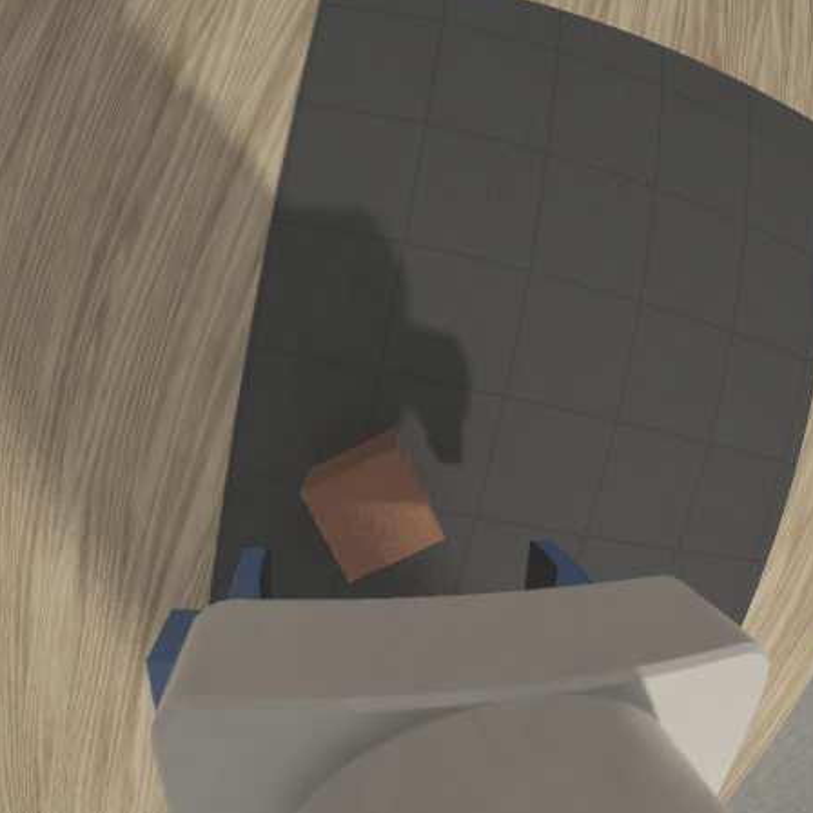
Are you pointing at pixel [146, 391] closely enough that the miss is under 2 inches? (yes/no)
No
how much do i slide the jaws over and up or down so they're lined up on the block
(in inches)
left 0.3, then up 0.5
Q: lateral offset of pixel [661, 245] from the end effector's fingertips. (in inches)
right 4.4
